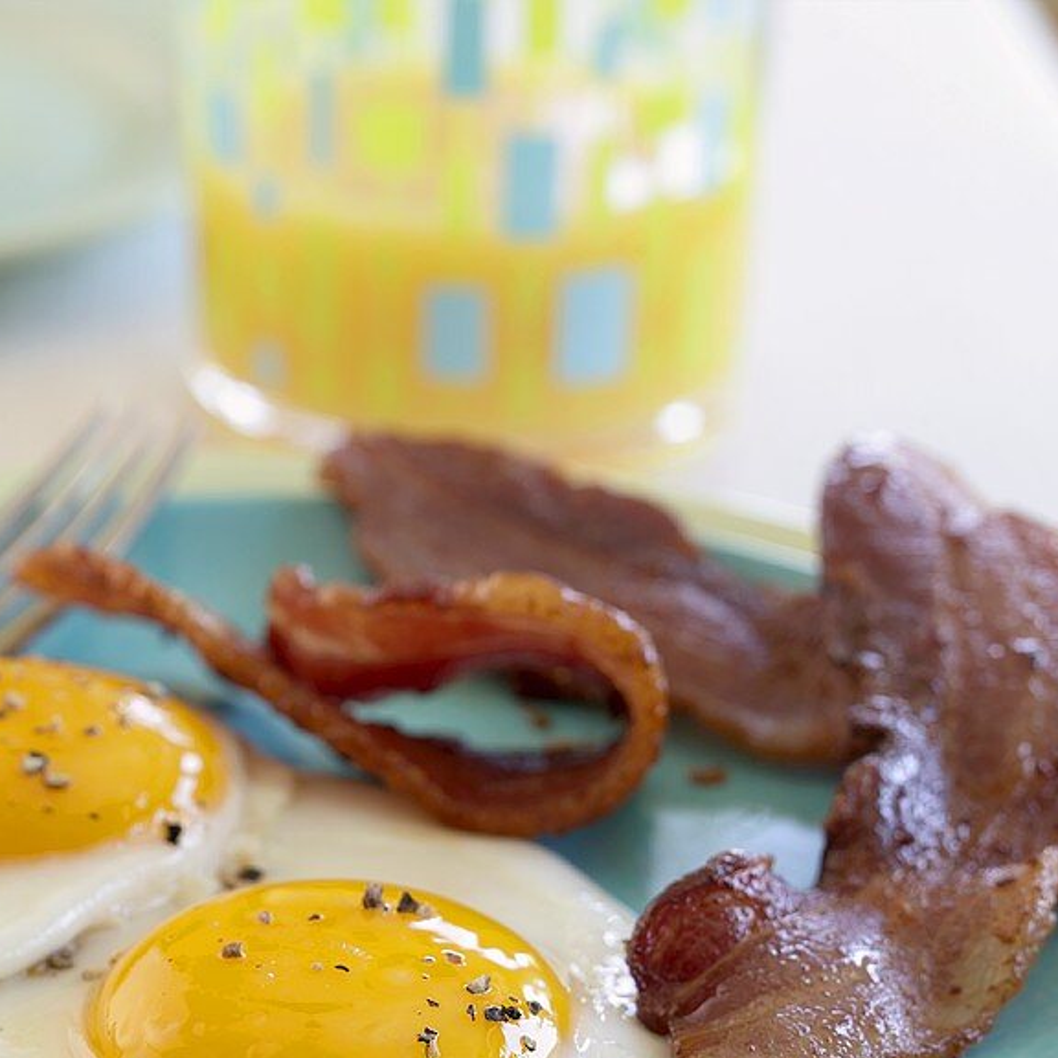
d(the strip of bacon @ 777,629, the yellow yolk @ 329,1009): 11 centimeters
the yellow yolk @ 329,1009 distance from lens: 33 centimeters
